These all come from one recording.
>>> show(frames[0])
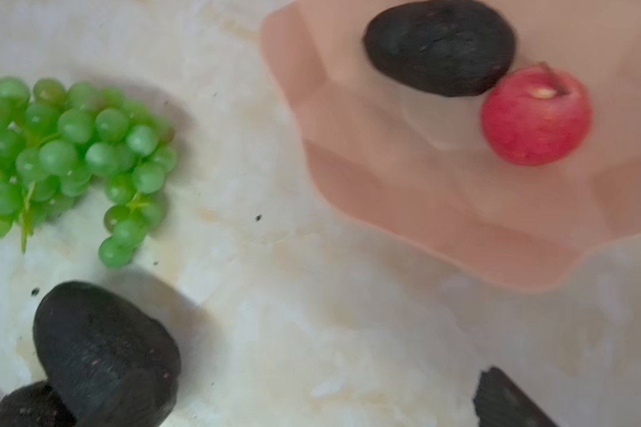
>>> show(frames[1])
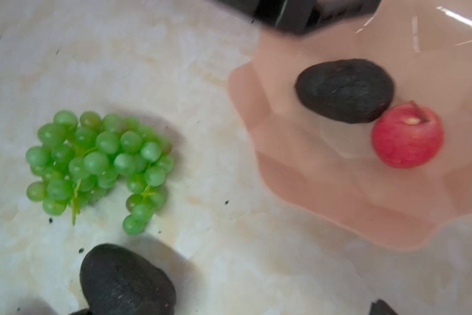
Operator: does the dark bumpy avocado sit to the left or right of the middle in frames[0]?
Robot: Right.
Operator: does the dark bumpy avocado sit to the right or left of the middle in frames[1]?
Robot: Right.
